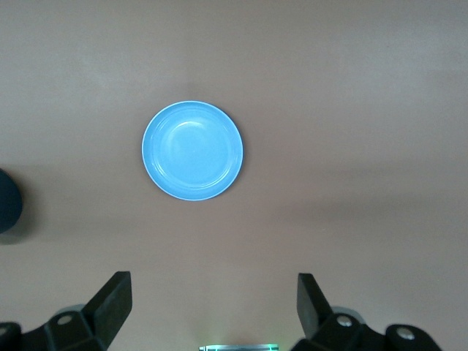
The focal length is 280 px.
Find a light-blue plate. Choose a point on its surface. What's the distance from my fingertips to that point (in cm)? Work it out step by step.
Where the fingertips would meet: at (217, 279), depth ≈ 16.4 cm
Light-blue plate: at (192, 151), depth ≈ 57.1 cm
Ahead = object depth - fingertip depth = 57.1 - 16.4 = 40.7 cm
Right of the fingertips ≈ -7.6 cm
Down from the fingertips ≈ -11.0 cm
Distance = sqrt(ahead^2 + right^2 + down^2) = sqrt(40.7^2 + (-7.6)^2 + (-11.0)^2) = 42.8 cm
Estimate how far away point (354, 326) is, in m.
0.101
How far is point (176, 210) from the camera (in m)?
0.610
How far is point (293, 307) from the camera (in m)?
0.662
